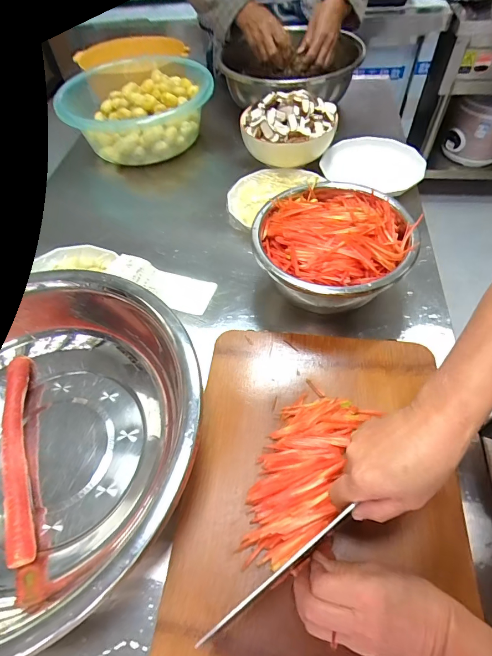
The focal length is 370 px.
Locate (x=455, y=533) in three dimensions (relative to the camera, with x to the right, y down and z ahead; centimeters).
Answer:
(21.2, 20.8, 37.6)

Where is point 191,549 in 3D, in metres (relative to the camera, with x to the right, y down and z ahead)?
(-0.057, 0.229, 0.384)

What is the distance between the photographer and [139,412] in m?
0.49

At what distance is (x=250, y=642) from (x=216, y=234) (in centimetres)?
57.7

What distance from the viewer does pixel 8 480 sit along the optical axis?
0.42 m

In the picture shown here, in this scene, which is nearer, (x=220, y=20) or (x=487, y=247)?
(x=220, y=20)

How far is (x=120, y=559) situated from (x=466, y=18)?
4.634ft

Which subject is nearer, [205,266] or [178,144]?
[205,266]

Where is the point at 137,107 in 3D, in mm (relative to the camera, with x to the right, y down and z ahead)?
(-238, -483, 811)

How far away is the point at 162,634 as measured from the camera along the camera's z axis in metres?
0.34

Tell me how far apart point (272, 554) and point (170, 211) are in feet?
2.00

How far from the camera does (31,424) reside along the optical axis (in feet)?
1.61

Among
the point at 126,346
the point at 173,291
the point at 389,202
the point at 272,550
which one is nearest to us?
the point at 272,550

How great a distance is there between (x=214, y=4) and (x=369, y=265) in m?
0.77

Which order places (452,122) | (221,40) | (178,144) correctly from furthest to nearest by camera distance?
(452,122) > (221,40) > (178,144)

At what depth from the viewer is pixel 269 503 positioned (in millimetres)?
381

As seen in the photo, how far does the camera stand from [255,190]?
711 millimetres

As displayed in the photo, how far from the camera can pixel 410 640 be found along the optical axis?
0.29m

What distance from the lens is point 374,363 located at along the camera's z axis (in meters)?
0.48

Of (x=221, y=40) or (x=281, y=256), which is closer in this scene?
(x=281, y=256)

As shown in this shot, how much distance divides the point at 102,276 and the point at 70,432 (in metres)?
0.20

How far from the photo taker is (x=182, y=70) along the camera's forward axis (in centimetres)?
85.5
